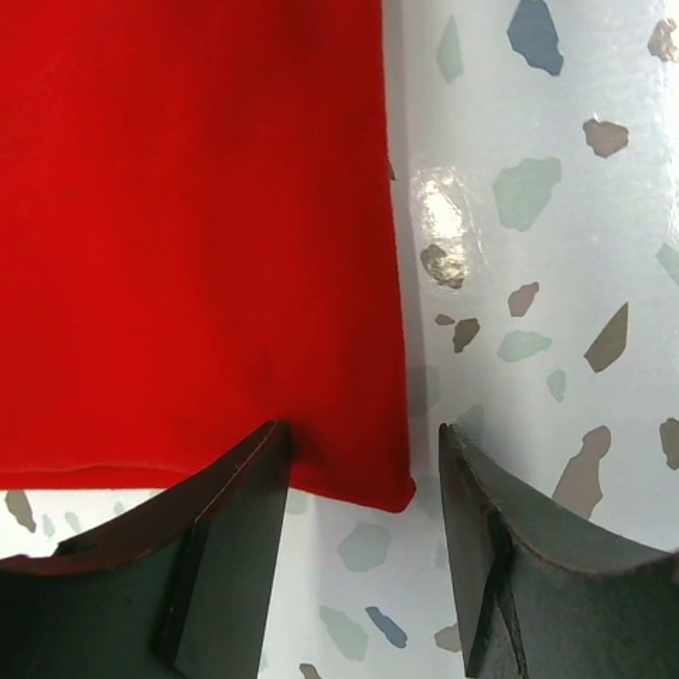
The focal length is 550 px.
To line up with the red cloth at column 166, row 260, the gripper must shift left.
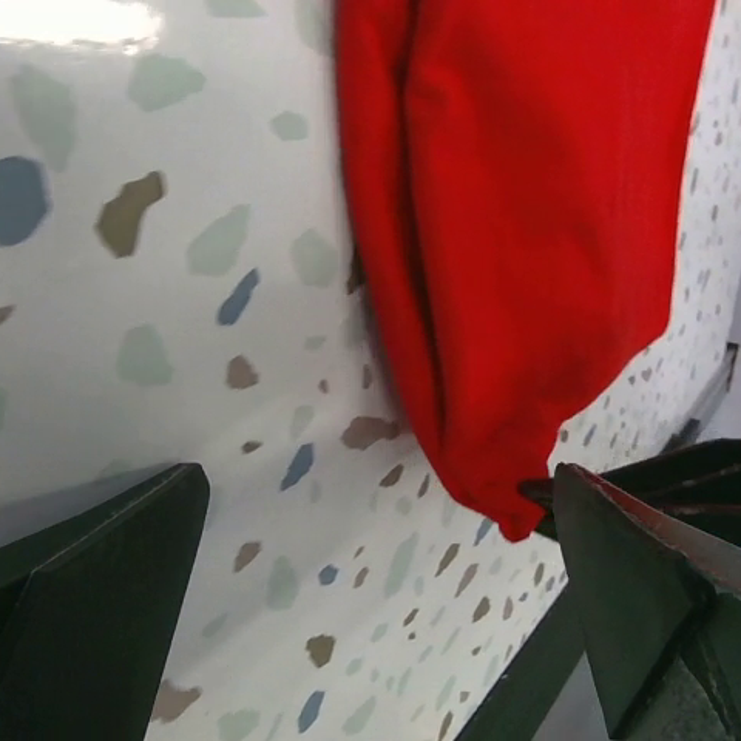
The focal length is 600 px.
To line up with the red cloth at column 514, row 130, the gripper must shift right.
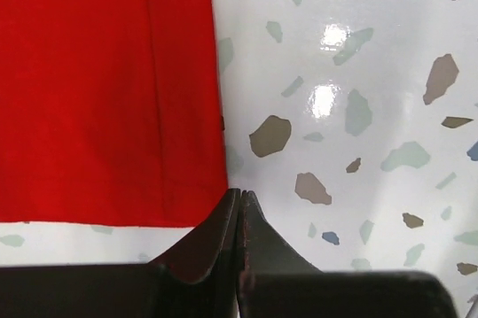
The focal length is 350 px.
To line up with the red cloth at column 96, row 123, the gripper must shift left.
